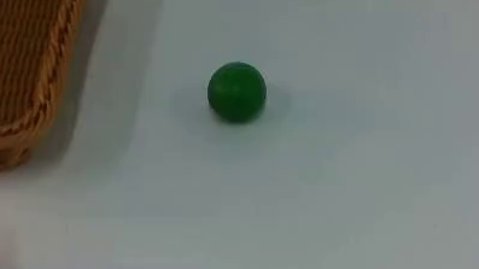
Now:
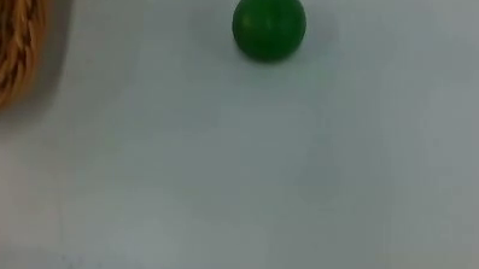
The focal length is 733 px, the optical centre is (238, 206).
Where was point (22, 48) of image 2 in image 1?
[43, 102]
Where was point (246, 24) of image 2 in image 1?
[218, 90]
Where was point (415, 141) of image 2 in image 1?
[362, 176]
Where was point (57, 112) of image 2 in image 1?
[66, 166]
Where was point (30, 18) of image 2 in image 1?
[51, 83]
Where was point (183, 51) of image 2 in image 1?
[171, 120]
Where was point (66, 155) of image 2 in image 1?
[73, 195]
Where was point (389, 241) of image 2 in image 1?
[344, 249]
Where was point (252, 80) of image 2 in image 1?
[227, 138]
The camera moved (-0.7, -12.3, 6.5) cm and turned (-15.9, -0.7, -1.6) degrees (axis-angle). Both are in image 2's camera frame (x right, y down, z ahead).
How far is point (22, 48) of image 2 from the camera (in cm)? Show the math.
In image 1: (43, 102)
Lens distortion: small
Corrected for the turn = (43, 102) rotated by (15.9, 0.7, 1.6) degrees = (43, -125)
Shift in y = -125 - 48 = -173 px
Pixels from centre = -125 - 206 = -331 px
Depth = (focal length · move down - pixels from centre · move ahead) / shift = (733 · (-12.3) - (-331) · 6.5) / (-173) = (-9015.9 - (-2151.5)) / (-173) = -6864.4 / (-173) = 39.7 cm
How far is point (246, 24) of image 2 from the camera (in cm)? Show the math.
In image 1: (218, 90)
Lens distortion: small
Corrected for the turn = (218, 90) rotated by (15.9, 0.7, 1.6) degrees = (232, -135)
Shift in y = -135 - 24 = -159 px
Pixels from centre = -135 - 206 = -341 px
Depth = (focal length · move down - pixels from centre · move ahead) / shift = (733 · (-12.3) - (-341) · 6.5) / (-159) = (-9015.9 - (-2216.5)) / (-159) = -6799.4 / (-159) = 42.8 cm
